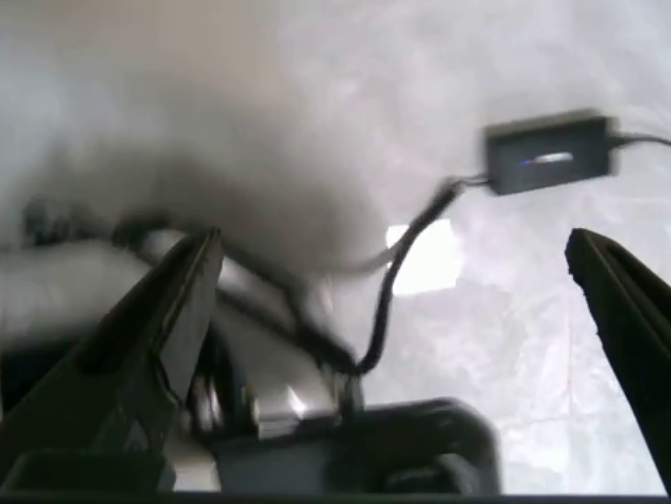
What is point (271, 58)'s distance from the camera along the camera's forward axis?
69.7 cm

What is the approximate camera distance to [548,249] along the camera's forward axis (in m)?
0.77

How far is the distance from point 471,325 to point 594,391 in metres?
0.29

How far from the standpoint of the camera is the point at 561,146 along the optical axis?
0.68 metres

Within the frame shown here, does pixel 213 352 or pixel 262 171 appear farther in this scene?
pixel 262 171

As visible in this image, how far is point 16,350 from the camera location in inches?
21.57

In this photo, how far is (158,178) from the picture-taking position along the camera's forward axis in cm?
74.7

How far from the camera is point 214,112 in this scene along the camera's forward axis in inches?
28.33

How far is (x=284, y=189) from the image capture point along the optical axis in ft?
2.47

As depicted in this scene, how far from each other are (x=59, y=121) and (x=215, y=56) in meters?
0.26

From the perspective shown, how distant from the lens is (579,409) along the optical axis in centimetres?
87.2

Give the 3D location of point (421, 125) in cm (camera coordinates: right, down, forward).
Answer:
(13.8, -20.3, 72.3)

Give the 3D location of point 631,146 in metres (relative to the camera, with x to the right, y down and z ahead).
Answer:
(0.488, -0.175, 0.719)

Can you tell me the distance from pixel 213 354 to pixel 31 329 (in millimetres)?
208

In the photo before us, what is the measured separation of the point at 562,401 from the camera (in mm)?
868

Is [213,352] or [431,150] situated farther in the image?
[431,150]

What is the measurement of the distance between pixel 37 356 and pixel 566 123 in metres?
0.78

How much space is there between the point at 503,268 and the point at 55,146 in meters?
0.76

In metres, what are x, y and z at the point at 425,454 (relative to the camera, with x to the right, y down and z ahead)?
(0.080, 0.178, 0.398)

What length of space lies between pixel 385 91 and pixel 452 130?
124 mm
